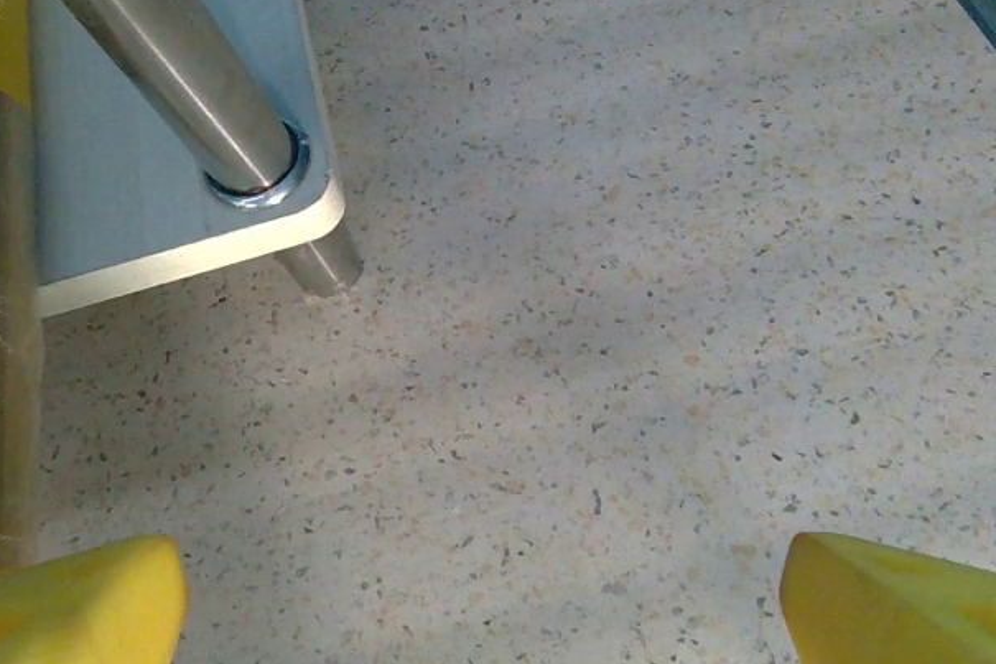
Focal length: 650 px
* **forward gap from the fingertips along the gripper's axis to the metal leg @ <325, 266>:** 14 centimetres.
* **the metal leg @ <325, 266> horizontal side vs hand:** Left.
